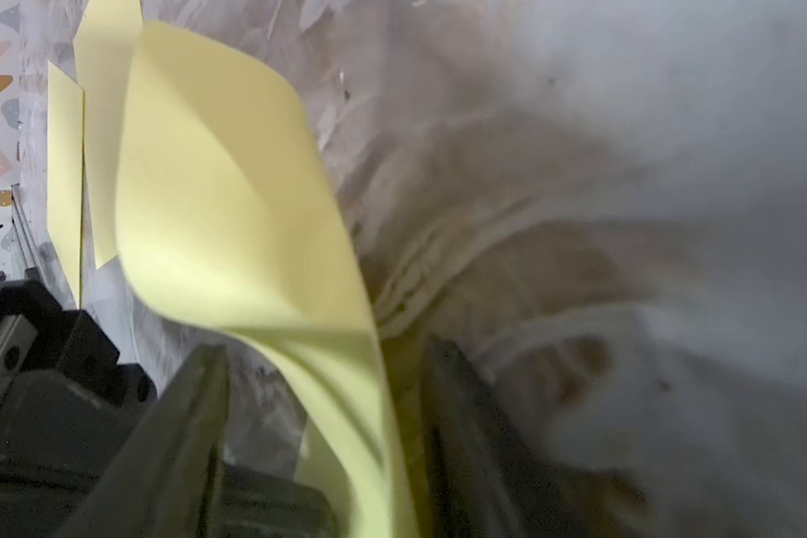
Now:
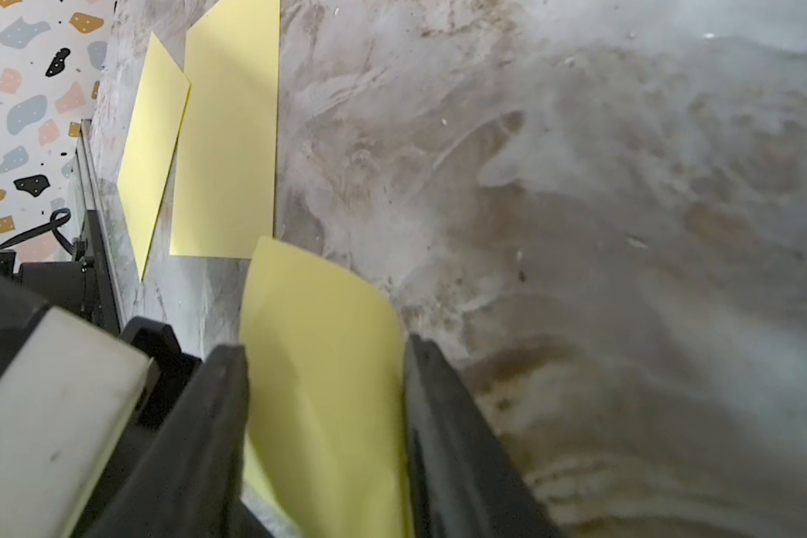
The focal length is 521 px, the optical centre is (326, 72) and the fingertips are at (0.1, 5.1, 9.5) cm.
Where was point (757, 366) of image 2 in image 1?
[522, 54]
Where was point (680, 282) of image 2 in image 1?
[455, 15]
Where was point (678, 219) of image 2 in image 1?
out of view
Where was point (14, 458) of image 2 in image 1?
out of view
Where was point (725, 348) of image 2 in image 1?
[497, 54]
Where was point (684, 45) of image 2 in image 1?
out of view
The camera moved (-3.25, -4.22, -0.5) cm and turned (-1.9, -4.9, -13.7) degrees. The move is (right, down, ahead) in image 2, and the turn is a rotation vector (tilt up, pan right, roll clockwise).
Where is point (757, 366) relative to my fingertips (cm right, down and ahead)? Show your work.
Same point in image 1: (522, 54)
Lens distortion: small
Corrected for the turn = (522, 54) rotated by (1.9, 4.9, 13.7) degrees = (575, 90)
Shift in y = 90 - 366 = -276 px
Pixels from centre = 90 - 72 = 18 px
Depth = (focal length * move down - pixels from centre * move ahead) / shift = (521 * (-4.22) - 18 * (-0.5)) / (-276) = (-2198.62 - (-9)) / (-276) = -2189.62 / (-276) = 7.9 cm
Right of the camera ≈ 6.6 cm
Down from the camera ≈ 4.2 cm
Offset = (right, down, depth) - fingertips = (6.6, 4.2, 7.9) - (0.1, 5.1, 9.5) = (6.5, -0.9, -1.6) cm
Would closing now pinch that exact spot? no
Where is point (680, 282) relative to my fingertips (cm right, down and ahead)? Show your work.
Same point in image 1: (455, 15)
Lens distortion: small
Corrected for the turn = (455, 15) rotated by (1.9, 4.9, 13.7) degrees = (516, 34)
Shift in y = 34 - 282 = -248 px
Pixels from centre = 34 - 72 = -38 px
Depth = (focal length * move down - pixels from centre * move ahead) / shift = (521 * (-4.22) - (-38) * (-0.5)) / (-248) = (-2198.62 - 19) / (-248) = -2217.62 / (-248) = 8.9 cm
Right of the camera ≈ 6.1 cm
Down from the camera ≈ 3.4 cm
Offset = (right, down, depth) - fingertips = (6.1, 3.4, 8.9) - (0.1, 5.1, 9.5) = (6.0, -1.7, -0.6) cm
Would closing now pinch that exact spot? no
